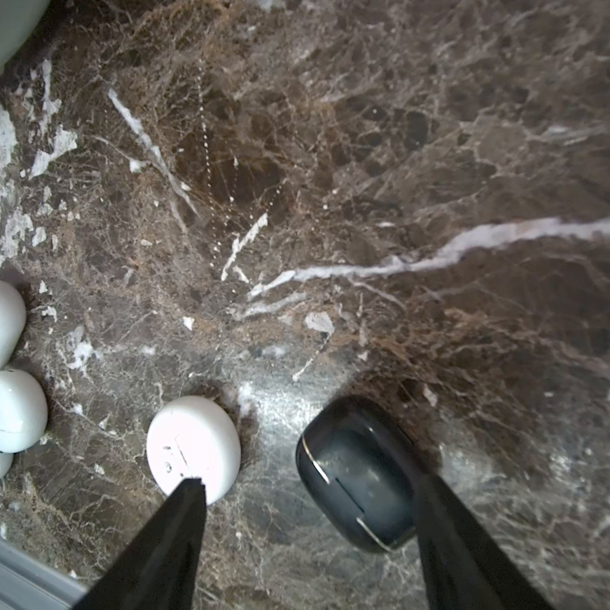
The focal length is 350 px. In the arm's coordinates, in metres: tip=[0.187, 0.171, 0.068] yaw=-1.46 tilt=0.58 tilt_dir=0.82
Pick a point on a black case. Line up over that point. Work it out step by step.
Black case: at (362, 473)
Where the gripper would land: (349, 438)
Gap right in the picture ~ 0.006 m
Gap up in the picture ~ -0.012 m
Picture right, in the arm's axes = (cos(yaw), sin(yaw)) = (cos(-1.46), sin(-1.46)) = (0.111, -0.994)
Picture up, in the arm's axes = (-sin(yaw), cos(yaw)) = (0.994, 0.111)
Move = gap right * picture right + gap up * picture up = 0.006 * (0.111, -0.994) + (-0.012) * (0.994, 0.111) = (-0.011, -0.007) m
Goal = tip + move = (0.187, 0.171) + (-0.011, -0.007) = (0.176, 0.164) m
Length of the move = sqrt((-0.011)**2 + (-0.007)**2) = 0.013 m
Lined up already (within 0.02 m)? 0.013 < 0.02, so yes
